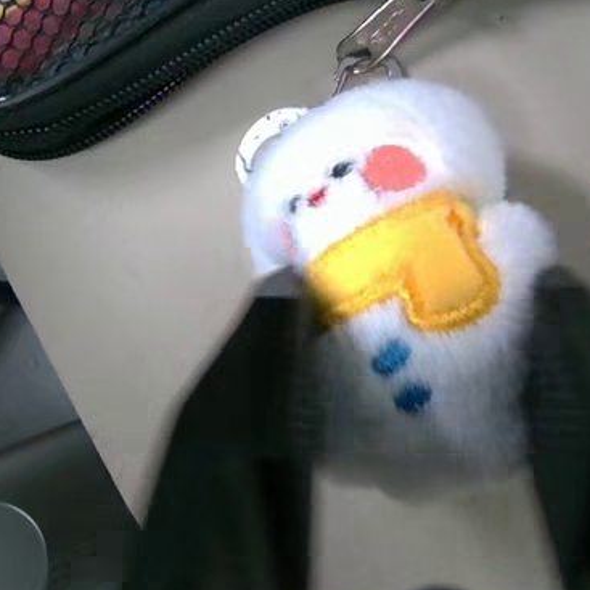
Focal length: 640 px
Give me the depth of the small white plush charm. Roughly 8.1 centimeters from the viewpoint.
Would you say the small white plush charm is wider than 5.5 centimeters? no
Work out how long the small white plush charm is. close to 5.8 centimeters
